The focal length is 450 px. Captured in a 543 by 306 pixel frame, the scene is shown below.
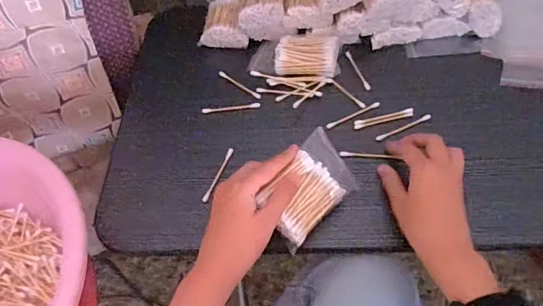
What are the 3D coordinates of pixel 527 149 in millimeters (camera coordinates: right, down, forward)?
(269, -4, 471)

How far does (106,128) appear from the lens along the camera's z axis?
25.50 inches

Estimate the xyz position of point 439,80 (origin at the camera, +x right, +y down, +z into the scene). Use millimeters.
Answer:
(201, -87, 536)

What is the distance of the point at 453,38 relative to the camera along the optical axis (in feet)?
1.893

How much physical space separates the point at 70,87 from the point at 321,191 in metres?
0.364

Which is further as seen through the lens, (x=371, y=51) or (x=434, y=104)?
(x=371, y=51)

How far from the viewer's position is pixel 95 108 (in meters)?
0.617

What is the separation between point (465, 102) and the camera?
51.2 centimetres

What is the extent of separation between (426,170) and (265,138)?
0.183 metres

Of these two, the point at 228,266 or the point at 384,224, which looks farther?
the point at 384,224

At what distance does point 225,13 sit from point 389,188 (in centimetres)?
32.2

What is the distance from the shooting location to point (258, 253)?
384 millimetres

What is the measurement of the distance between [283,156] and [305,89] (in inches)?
5.54

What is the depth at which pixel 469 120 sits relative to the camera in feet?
1.643

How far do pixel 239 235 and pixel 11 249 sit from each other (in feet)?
0.942

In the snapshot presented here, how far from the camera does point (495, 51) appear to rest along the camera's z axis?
1.802 ft

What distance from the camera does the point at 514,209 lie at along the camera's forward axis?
0.450 m

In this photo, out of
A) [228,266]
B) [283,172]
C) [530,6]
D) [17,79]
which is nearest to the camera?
[228,266]

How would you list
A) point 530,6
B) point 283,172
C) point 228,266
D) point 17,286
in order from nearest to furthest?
point 228,266 < point 283,172 < point 17,286 < point 530,6

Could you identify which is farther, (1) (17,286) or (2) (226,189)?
(1) (17,286)

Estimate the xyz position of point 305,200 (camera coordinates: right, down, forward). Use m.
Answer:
(0.031, 0.044, 0.417)

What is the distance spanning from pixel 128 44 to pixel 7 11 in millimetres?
147

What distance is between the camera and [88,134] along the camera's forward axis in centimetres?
64.5
